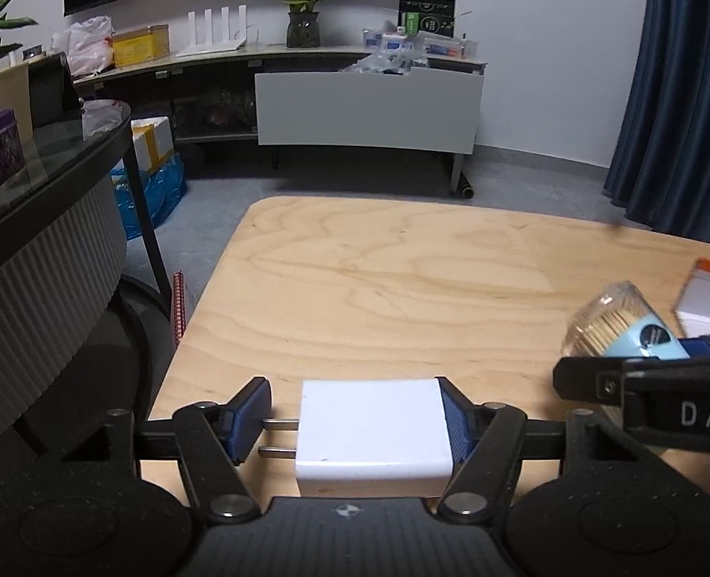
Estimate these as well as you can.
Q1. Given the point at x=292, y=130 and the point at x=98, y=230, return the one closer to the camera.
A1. point at x=98, y=230

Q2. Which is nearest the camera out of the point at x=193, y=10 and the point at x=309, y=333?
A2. point at x=309, y=333

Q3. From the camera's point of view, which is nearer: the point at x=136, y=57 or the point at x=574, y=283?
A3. point at x=574, y=283

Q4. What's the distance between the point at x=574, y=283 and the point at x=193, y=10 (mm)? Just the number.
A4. 1501

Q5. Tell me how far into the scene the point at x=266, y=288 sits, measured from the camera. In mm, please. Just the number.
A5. 241

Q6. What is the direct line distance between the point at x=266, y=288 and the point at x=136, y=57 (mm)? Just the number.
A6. 1316

